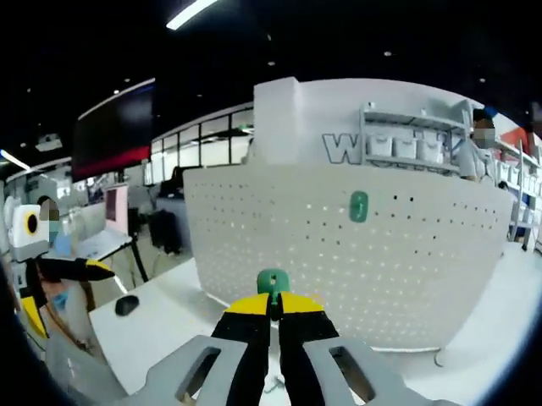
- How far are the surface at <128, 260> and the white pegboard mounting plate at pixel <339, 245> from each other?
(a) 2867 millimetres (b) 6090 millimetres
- (a)
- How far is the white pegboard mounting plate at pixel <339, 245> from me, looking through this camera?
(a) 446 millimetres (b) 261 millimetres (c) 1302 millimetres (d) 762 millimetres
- (b)
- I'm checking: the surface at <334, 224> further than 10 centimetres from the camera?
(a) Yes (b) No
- (a)
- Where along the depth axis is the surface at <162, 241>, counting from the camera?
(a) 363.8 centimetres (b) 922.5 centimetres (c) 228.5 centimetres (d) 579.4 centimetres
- (c)
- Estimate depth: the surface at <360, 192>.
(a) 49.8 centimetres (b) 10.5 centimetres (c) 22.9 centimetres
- (c)
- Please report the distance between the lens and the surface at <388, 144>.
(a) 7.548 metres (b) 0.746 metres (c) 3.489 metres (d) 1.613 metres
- (d)
